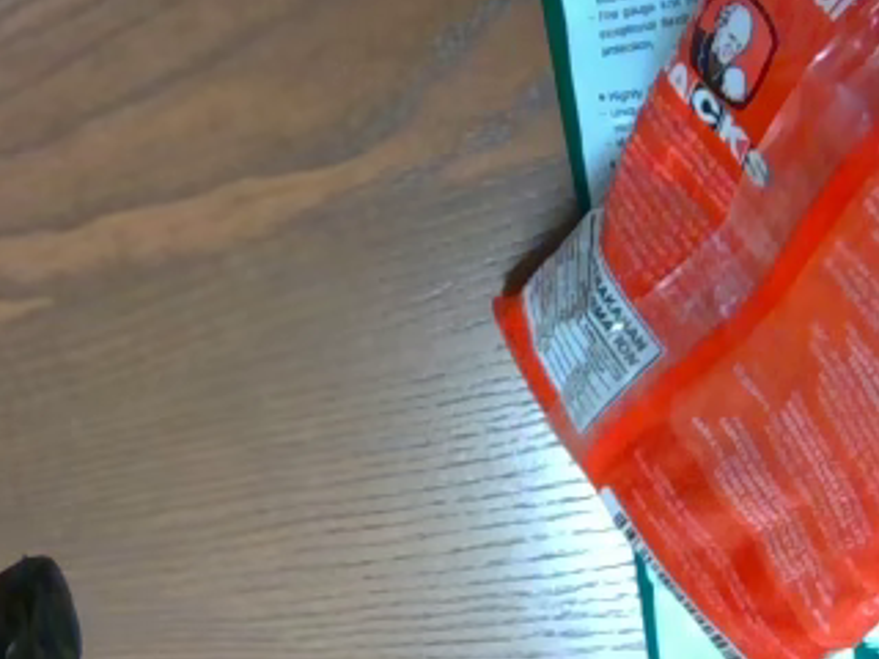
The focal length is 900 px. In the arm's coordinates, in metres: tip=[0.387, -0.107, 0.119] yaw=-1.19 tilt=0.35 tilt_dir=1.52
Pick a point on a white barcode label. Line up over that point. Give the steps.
White barcode label: at (594, 339)
Where the gripper would land: (628, 382)
Error right in the picture ≈ -0.008 m
Error up in the picture ≈ 0.005 m
Picture right, in the arm's axes = (cos(yaw), sin(yaw)) = (cos(-1.19), sin(-1.19)) = (0.372, -0.928)
Picture up, in the arm's axes = (-sin(yaw), cos(yaw)) = (0.928, 0.372)
Move = error right × picture right + error up × picture up = -0.008 × (0.372, -0.928) + 0.005 × (0.928, 0.372) = (0.002, 0.009) m
Target = tip + move = (0.387, -0.107) + (0.002, 0.009) = (0.389, -0.098) m
Distance to move = √(0.002² + 0.009²) = 0.009 m
Lined up before moving (within 0.02 m)? 0.009 < 0.02, so yes
